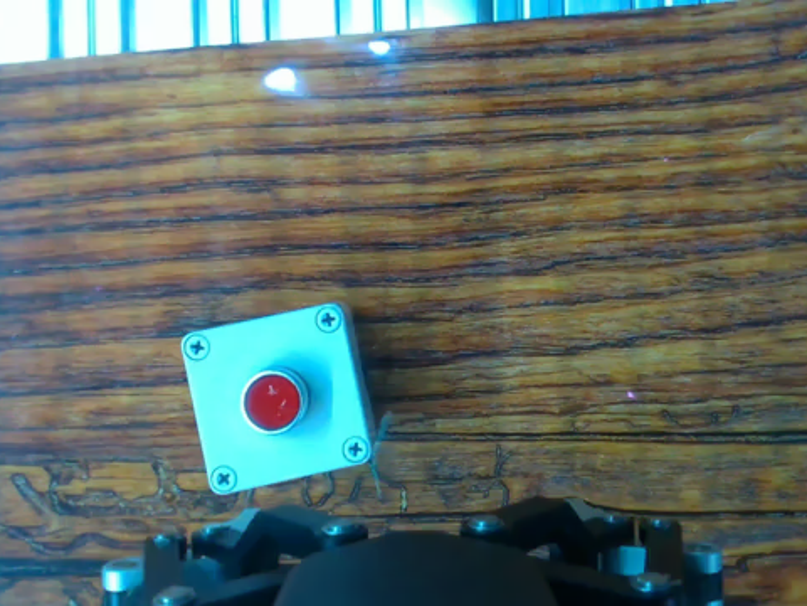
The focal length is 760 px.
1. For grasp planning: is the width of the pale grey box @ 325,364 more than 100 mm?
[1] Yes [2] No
[2]
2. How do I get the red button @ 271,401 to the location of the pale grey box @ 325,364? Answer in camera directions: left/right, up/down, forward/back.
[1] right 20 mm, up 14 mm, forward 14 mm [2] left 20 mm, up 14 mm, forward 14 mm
[1]
